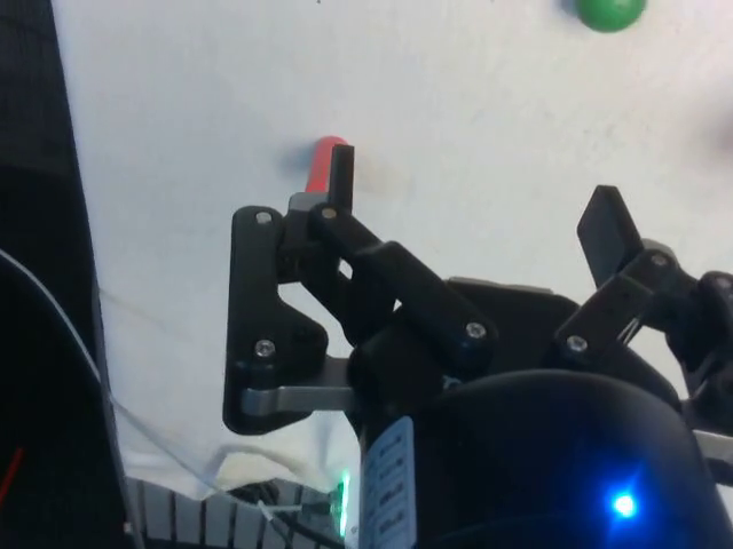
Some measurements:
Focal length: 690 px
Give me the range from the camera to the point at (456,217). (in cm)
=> About 57.5 cm.
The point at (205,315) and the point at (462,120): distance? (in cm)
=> About 31.1 cm.
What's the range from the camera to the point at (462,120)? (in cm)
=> About 51.4 cm.
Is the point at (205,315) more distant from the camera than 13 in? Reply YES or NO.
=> YES.
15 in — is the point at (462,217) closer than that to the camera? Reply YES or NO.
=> NO.
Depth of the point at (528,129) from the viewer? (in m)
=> About 0.517 m.
